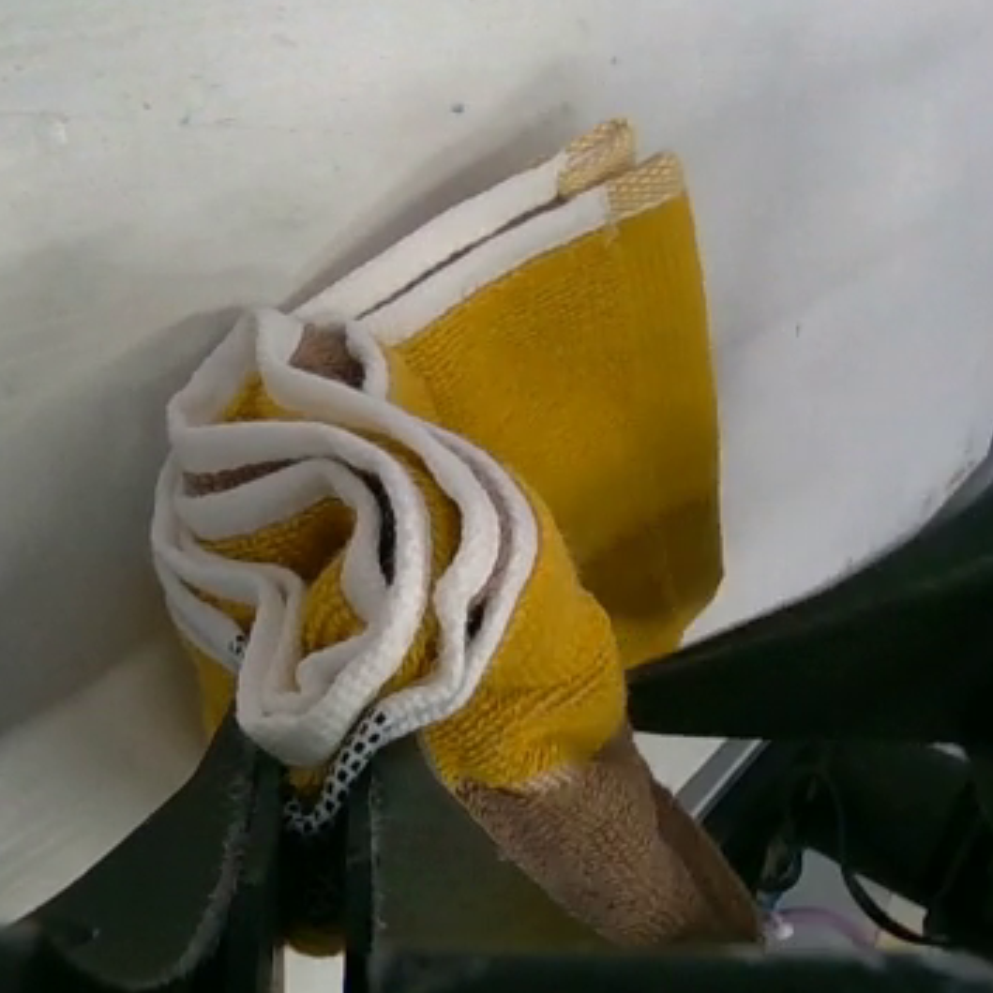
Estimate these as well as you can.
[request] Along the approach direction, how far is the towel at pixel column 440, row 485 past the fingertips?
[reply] ~1.0cm.
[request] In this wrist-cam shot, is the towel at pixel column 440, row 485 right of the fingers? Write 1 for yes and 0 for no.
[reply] 1
